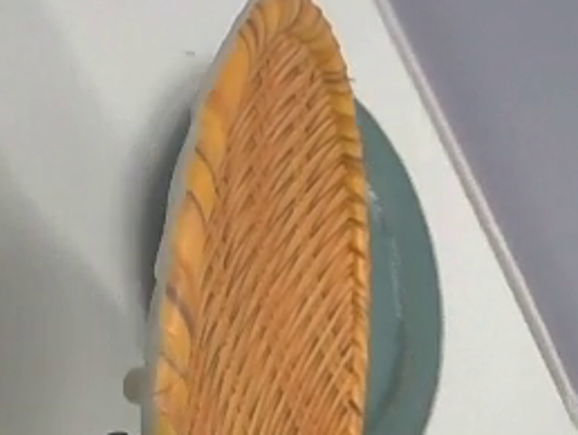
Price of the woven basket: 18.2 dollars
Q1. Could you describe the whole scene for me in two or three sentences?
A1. An orange-brown woven basket with a thick yellowish braided edge takes up the middle of the view. A rounded blue-green dish shows from behind it, resting on a white surface. A pale raised edge runs diagonally on the right, with a greyish-purple area beyond it.

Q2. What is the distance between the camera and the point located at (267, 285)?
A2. 0.198 m

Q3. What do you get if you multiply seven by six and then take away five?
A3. You get 37.

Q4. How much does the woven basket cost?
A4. The woven basket costs 18.2 dollars.

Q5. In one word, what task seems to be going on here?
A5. Placing

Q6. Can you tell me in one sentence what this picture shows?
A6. A woven wicker basket with a braided rim sits over a round teal dish on a white surface.

